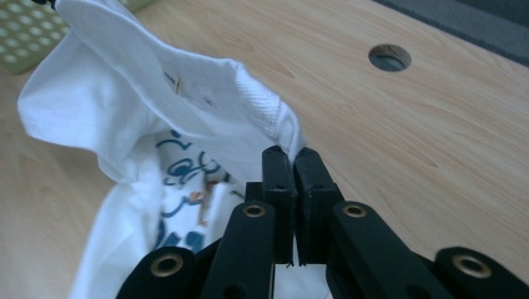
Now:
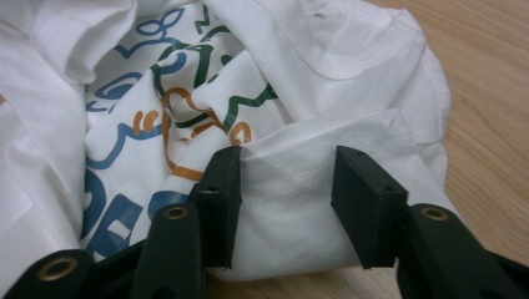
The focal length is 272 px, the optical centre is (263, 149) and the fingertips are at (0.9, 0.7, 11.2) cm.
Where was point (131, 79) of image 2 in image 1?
[186, 162]
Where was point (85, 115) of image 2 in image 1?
[163, 187]
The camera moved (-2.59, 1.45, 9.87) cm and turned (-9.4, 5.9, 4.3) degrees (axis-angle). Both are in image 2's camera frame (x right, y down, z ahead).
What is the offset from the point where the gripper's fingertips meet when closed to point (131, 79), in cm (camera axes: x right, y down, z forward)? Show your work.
Same point in image 1: (186, 162)
Lens distortion: small
With the camera's turn undone = (186, 162) rotated by (9.4, -5.9, -4.3) degrees = (154, 124)
Parallax in y = 124 − 79 = 45 px
Pixels from centre = 124 − 149 = -25 px
Depth = (focal length × move down − pixels from centre × move ahead) ÷ parallax = (272 × 1.45 − (-25) × 9.87) ÷ 45 = (394.4 − (-246.75)) ÷ 45 = 641.15 ÷ 45 = 14.2 cm
Right of the camera = (x − centre x) × depth ÷ focal length = (131 − 263) × 14.2 ÷ 272 = -6.9 cm
Down from the camera = (y − centre y) × depth ÷ focal length = (79 − 149) × 14.2 ÷ 272 = -3.7 cm
From the fingertips = (right, down, depth) − fingertips = (-6.9, -3.7, 14.2) − (0.9, 0.7, 11.2) = (-7.8, -4.4, 3.0) cm
Between the fingers? no
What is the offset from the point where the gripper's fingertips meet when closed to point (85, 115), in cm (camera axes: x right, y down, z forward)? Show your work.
Same point in image 1: (163, 187)
Lens distortion: small
With the camera's turn undone = (163, 187) rotated by (9.4, -5.9, -4.3) degrees = (133, 151)
Parallax in x = 133 − 85 = 48 px
Pixels from centre = 133 − 263 = -130 px
Depth = (focal length × move right − pixels from centre × move ahead) ÷ parallax = (272 × (-2.59) − (-130) × 9.87) ÷ 48 = (-704.48 − (-1283.1)) ÷ 48 = 578.62 ÷ 48 = 12.1 cm
Right of the camera = (x − centre x) × depth ÷ focal length = (85 − 263) × 12.1 ÷ 272 = -7.9 cm
Down from the camera = (y − centre y) × depth ÷ focal length = (115 − 149) × 12.1 ÷ 272 = -1.5 cm
From the fingertips = (right, down, depth) − fingertips = (-7.9, -1.5, 12.1) − (0.9, 0.7, 11.2) = (-8.8, -2.2, 0.9) cm
Between the fingers? no
